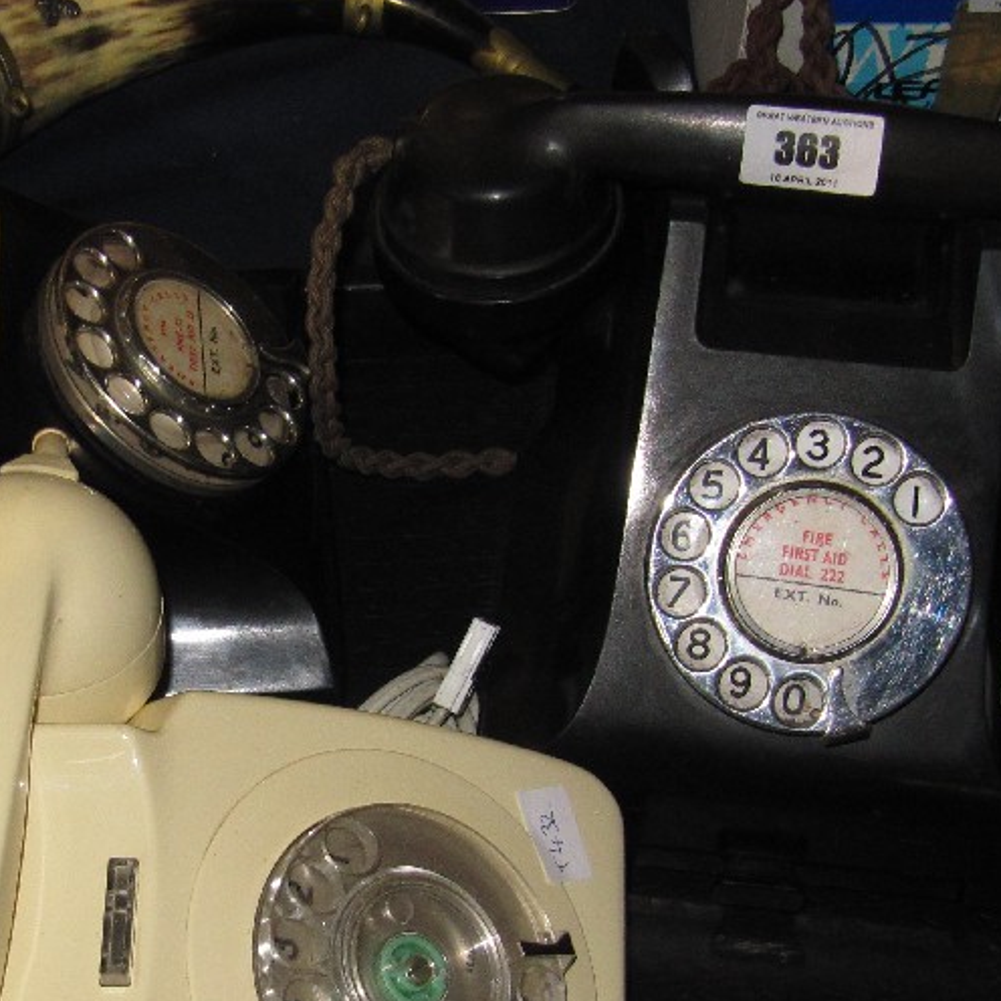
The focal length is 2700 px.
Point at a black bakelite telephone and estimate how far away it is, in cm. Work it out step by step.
Position in the image: (804, 445)
Edge pixels: (669, 97), (983, 897)
Span in pixels = √((983 − 669)² + (897 − 97)²) = 859 px
True span ≈ 20.4 cm
Distance from the camera = focal length × true span ÷ span in pixels = 2700 × 20.4 ÷ 859 = 64.1 cm
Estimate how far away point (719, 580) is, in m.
0.641
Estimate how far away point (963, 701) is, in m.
0.635
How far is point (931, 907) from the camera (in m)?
0.690
